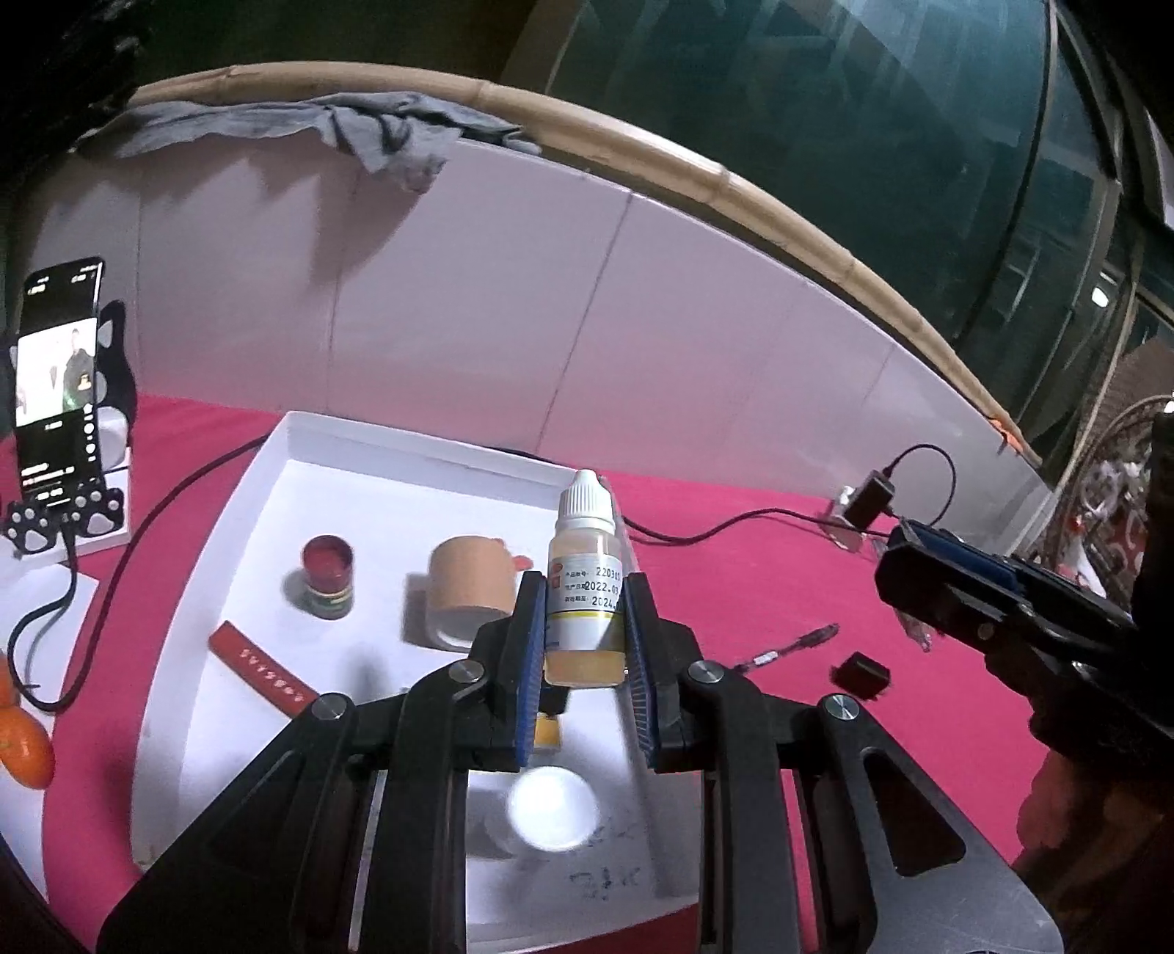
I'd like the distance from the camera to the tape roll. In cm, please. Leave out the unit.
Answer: 21.6
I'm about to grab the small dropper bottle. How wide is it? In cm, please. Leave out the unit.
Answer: 1.9
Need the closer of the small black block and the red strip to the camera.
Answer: red strip
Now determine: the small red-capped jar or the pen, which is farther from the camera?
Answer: pen
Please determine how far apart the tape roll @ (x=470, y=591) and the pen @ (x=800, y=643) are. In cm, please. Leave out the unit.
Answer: 28.0
